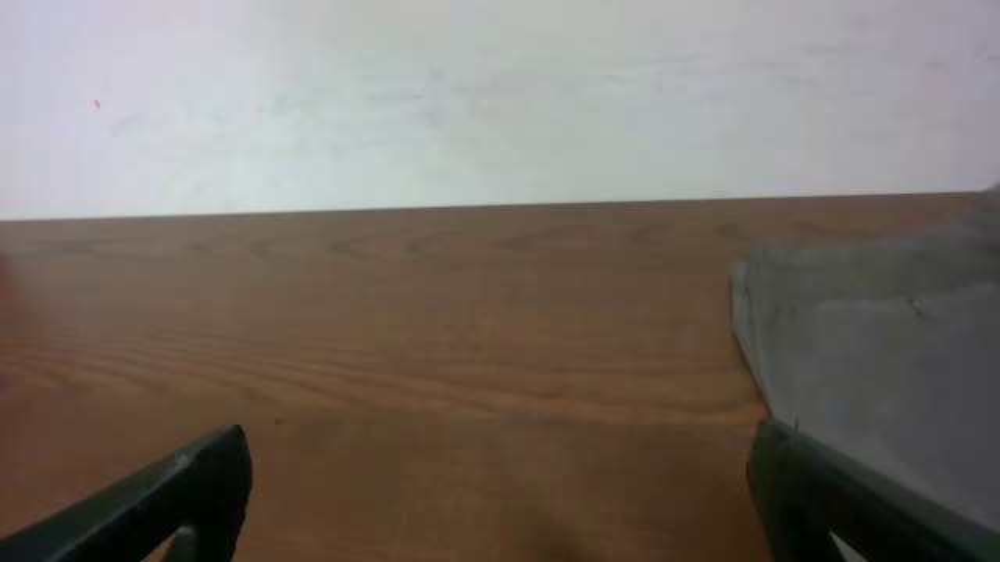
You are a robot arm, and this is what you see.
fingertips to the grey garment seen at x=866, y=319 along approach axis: 24.7 centimeters.
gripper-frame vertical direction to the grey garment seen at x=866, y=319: Down.
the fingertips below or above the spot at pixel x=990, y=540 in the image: Above.
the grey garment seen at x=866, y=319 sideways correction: Right by 26.5 centimeters.
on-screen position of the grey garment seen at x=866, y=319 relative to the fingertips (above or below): Above.
